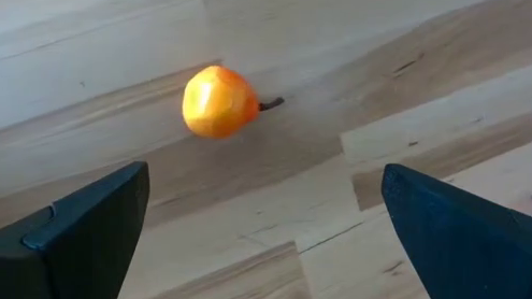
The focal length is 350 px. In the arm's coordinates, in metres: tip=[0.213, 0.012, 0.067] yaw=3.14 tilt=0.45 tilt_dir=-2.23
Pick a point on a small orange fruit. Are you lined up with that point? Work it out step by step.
Small orange fruit: at (220, 102)
Where the gripper would land: (216, 158)
Offset right in the image ≈ -0.004 m
Offset up in the image ≈ 0.027 m
Image right, in the arm's axes = (cos(yaw), sin(yaw)) = (cos(3.14), sin(3.14)) = (-1.000, 0.002)
Image up, in the arm's axes = (-sin(yaw), cos(yaw)) = (-0.002, -1.000)
Move = offset right × image right + offset up × image up = -0.004 × (-1.000, 0.002) + 0.027 × (-0.002, -1.000) = (0.004, -0.027) m
New position = tip + move = (0.213, 0.012) + (0.004, -0.027) = (0.217, -0.015) m
Length of the move = √(0.004² + (-0.027)²) = 0.027 m
Lined up (within 0.02 m)? 0.027 ≥ 0.02, so no
